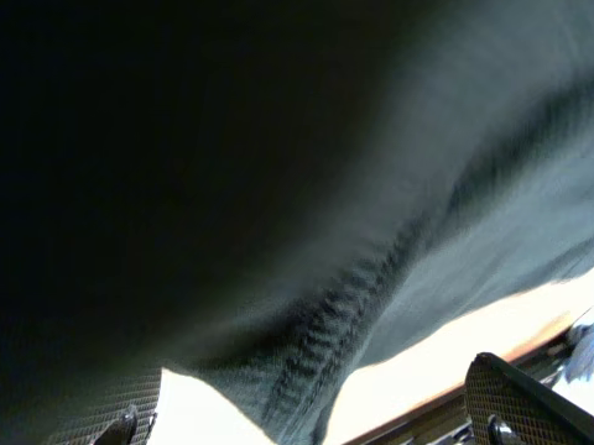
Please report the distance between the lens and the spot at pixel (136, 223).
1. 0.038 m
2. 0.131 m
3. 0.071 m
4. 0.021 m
3.
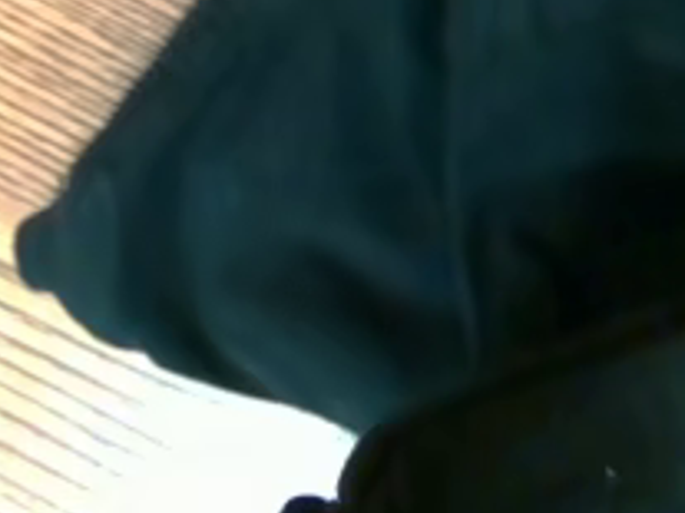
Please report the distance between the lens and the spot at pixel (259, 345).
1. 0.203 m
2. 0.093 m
1.
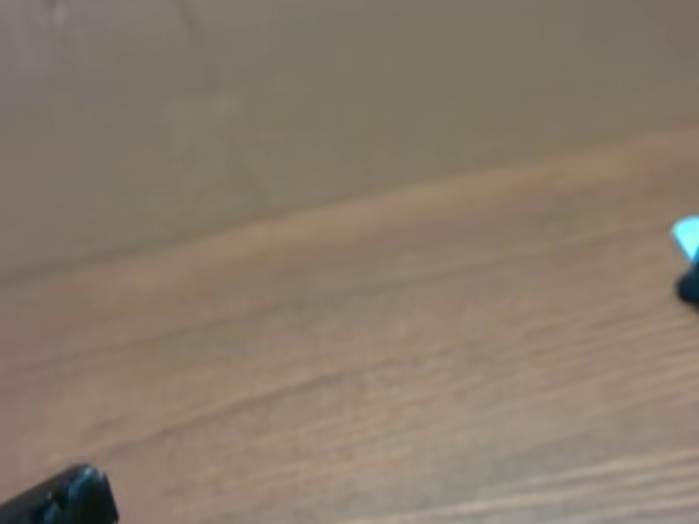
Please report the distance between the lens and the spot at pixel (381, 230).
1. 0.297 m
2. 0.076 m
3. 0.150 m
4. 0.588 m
4.
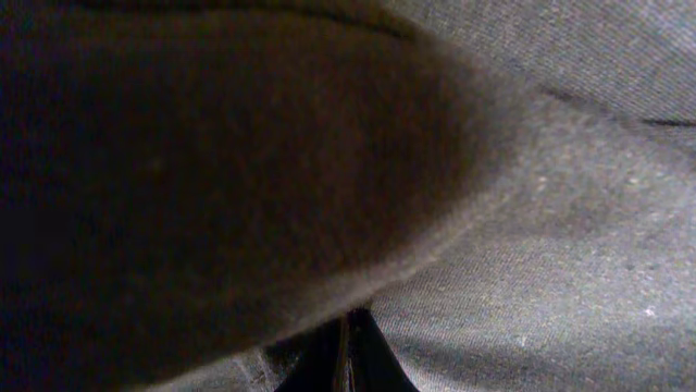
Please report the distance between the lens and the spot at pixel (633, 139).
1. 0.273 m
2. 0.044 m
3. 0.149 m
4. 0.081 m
4.
